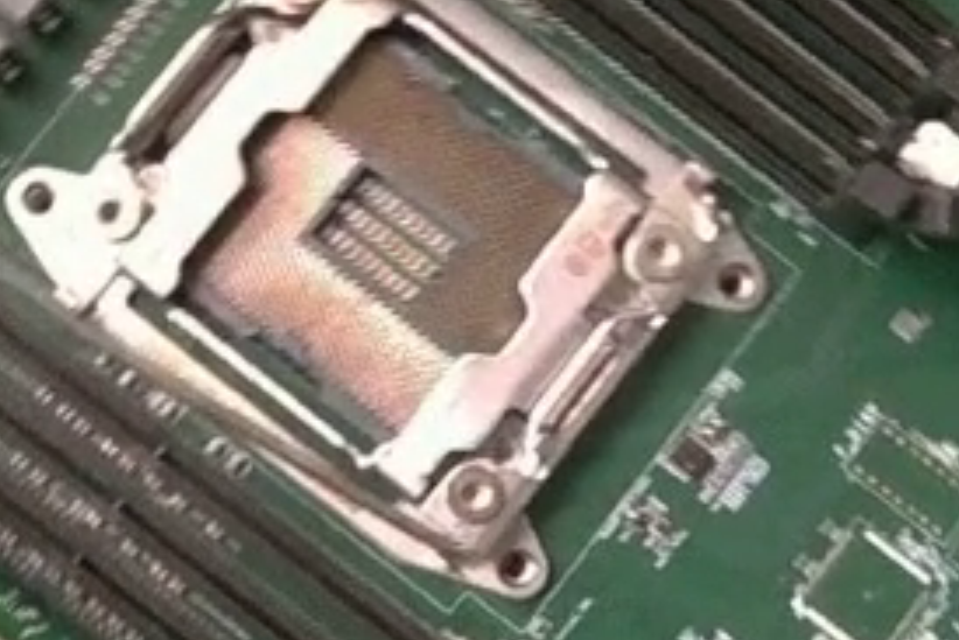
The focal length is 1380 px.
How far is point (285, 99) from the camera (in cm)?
21.2
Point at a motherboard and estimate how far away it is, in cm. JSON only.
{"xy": [145, 323], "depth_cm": 21.5}
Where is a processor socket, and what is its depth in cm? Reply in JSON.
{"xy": [372, 232], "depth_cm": 21.5}
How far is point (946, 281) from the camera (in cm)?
21.7
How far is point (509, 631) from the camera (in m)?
0.214
